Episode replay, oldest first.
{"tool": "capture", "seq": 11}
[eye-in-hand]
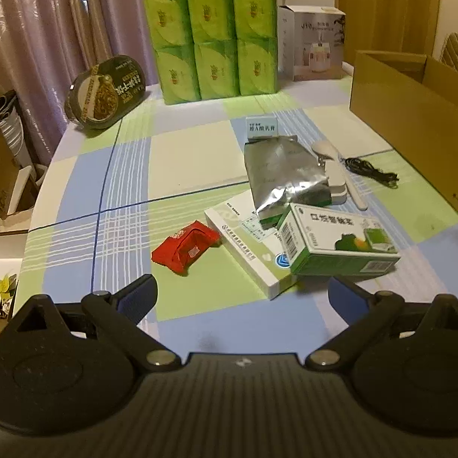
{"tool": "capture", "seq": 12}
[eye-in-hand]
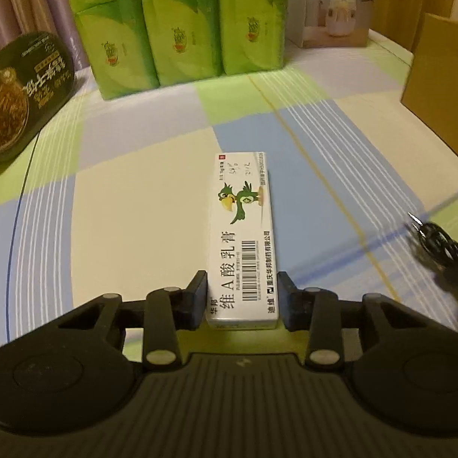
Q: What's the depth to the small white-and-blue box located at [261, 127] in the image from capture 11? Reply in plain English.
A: From the lens, the small white-and-blue box located at [261, 127] in the image from capture 11 is about 32.9 centimeters away.
